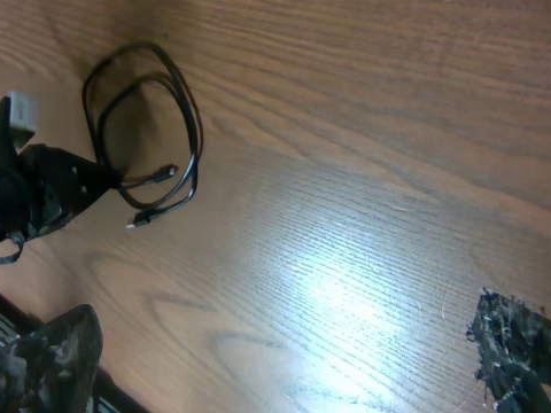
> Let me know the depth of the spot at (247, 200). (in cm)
35
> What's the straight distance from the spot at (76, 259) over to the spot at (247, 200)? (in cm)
30
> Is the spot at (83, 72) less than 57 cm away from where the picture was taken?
yes
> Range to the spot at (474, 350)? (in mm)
274
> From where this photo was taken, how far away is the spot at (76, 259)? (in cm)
50
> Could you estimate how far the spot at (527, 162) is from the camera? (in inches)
9
